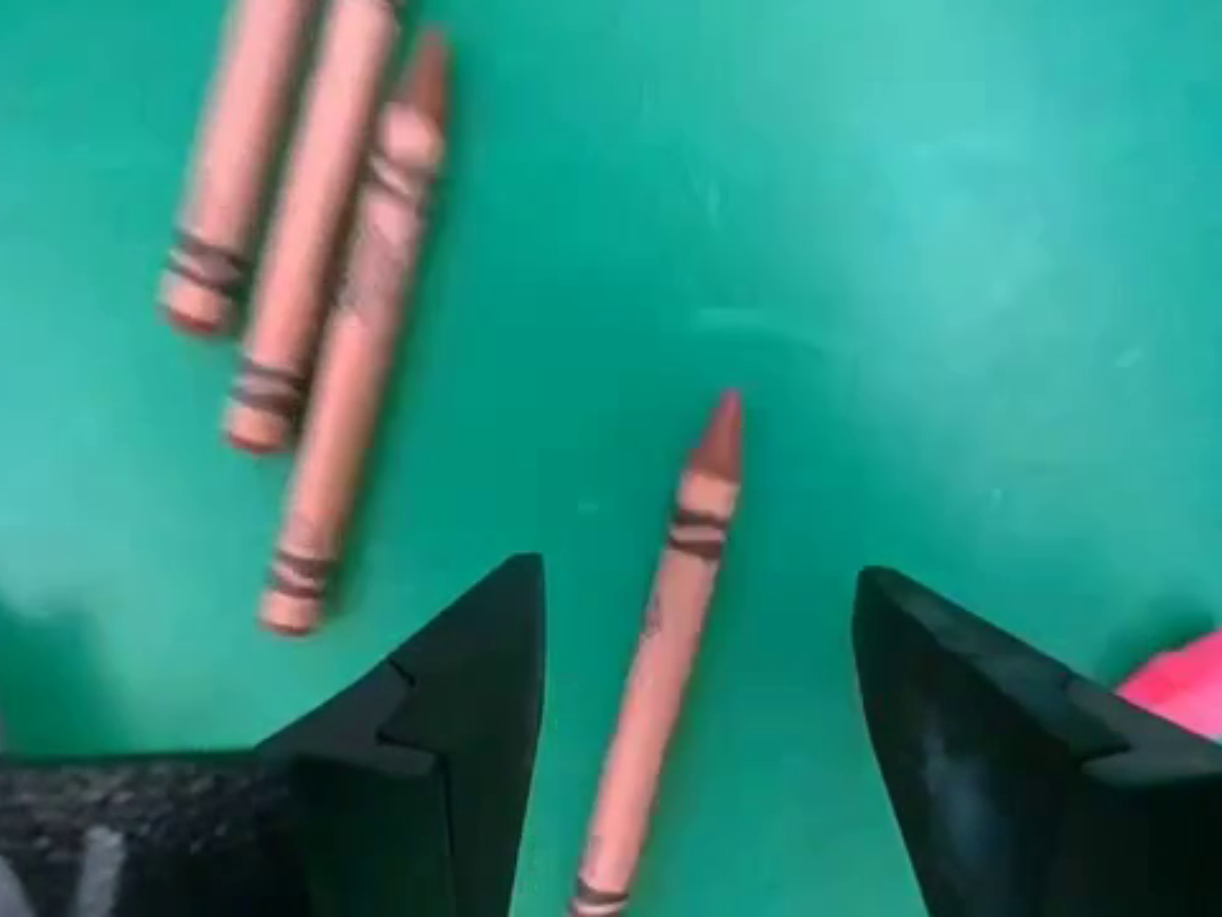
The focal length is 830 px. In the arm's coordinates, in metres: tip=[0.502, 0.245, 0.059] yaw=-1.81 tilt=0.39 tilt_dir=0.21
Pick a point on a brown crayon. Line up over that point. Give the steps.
Brown crayon: pixel (711, 482)
Going straight down, the gripper lands at: (719, 578)
Error right in the image ~ 0.000 m
Error up in the image ~ 0.016 m
Image right, in the arm's axes = (cos(yaw), sin(yaw)) = (cos(-1.81), sin(-1.81)) = (-0.237, -0.972)
Image up, in the arm's axes = (-sin(yaw), cos(yaw)) = (0.972, -0.237)
Move = error right * image right + error up * image up = 0.000 * (-0.237, -0.972) + 0.016 * (0.972, -0.237) = (0.016, -0.004) m
Target = tip + move = (0.502, 0.245) + (0.016, -0.004) = (0.518, 0.241) m
Length of the move = sqrt(0.016**2 + (-0.004)**2) = 0.016 m
Lined up already (within 0.02 m)? 0.016 < 0.02, so yes
